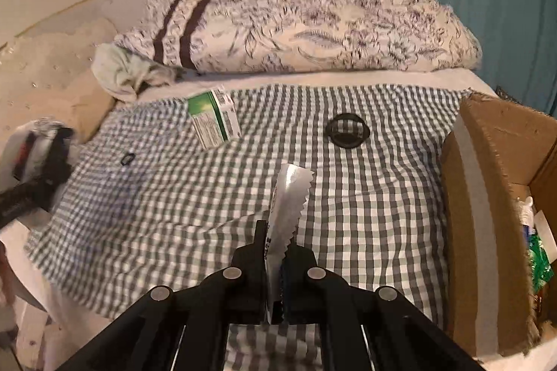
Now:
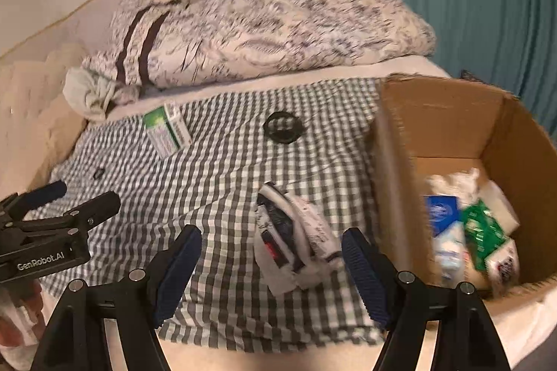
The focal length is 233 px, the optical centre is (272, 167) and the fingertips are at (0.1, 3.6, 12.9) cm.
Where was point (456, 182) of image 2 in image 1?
[523, 211]
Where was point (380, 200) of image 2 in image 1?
[450, 223]
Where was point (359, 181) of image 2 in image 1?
[427, 199]
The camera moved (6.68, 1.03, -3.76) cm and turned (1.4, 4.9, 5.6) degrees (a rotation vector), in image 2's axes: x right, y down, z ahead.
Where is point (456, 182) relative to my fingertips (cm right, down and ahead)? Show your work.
In image 1: (523, 211)
Lens distortion: too large to triangulate
Estimated depth ≈ 19.3 cm
Right of the camera ≈ 19.8 cm
Down from the camera ≈ 1.6 cm
From the fingertips = (right, down, depth) - fingertips = (19.8, 1.6, 19.3) - (0.1, 3.6, 12.9) = (19.7, -2.0, 6.4) cm
Would the fingertips close on that exact spot? no
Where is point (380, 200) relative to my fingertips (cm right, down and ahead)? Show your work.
In image 1: (450, 223)
Lens distortion: too large to triangulate
Estimated depth ≈ 25.3 cm
Right of the camera ≈ 12.7 cm
Down from the camera ≈ 3.9 cm
From the fingertips = (right, down, depth) - fingertips = (12.7, 3.9, 25.3) - (0.1, 3.6, 12.9) = (12.6, 0.3, 12.4) cm
Would the fingertips close on that exact spot? no
